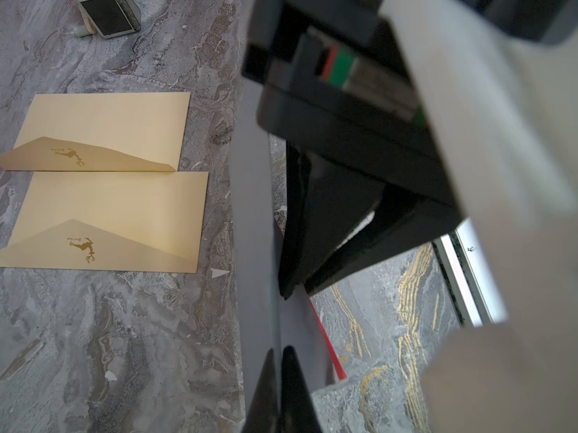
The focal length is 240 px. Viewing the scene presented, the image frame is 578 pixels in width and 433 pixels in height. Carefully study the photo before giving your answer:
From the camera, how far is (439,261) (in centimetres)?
24.2

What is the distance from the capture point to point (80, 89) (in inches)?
12.89

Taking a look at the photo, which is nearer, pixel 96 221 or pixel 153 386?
pixel 153 386

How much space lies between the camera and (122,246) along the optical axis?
0.26 meters

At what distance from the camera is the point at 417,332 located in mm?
223

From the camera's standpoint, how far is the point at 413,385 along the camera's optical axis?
21.1cm

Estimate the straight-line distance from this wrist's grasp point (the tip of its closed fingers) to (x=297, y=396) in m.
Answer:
0.03

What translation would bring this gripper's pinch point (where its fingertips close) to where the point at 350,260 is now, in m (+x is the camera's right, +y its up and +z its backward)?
(0.026, 0.036, -0.002)

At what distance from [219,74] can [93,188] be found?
0.20 meters

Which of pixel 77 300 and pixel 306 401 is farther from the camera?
pixel 77 300

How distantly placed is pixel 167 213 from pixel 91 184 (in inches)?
4.05

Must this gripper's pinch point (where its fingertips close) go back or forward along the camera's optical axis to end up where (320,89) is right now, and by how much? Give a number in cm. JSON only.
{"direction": "back", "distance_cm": 3.8}

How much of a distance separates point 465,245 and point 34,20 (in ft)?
2.17

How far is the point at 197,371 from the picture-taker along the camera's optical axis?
0.722 ft

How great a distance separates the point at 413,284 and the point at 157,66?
407mm

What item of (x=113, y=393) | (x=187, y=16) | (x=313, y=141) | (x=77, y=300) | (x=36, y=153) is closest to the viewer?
(x=313, y=141)

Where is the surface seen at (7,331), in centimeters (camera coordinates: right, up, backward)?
(-28.3, -10.8, -23.6)

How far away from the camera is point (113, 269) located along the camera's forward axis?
0.823 ft

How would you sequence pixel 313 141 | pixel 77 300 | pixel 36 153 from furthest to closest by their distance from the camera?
pixel 36 153, pixel 77 300, pixel 313 141

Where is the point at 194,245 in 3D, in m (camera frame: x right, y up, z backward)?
(-0.100, -0.029, -0.255)

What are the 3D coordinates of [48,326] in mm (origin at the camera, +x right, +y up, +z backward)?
(-241, -103, -236)

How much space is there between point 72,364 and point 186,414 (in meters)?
0.12

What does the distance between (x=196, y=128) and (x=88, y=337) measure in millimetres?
238

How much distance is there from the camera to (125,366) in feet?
0.73

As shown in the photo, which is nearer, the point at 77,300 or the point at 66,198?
the point at 77,300

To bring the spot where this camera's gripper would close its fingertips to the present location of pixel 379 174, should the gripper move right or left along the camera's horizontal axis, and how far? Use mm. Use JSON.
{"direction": "right", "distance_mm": 26}

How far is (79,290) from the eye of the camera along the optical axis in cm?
24.6
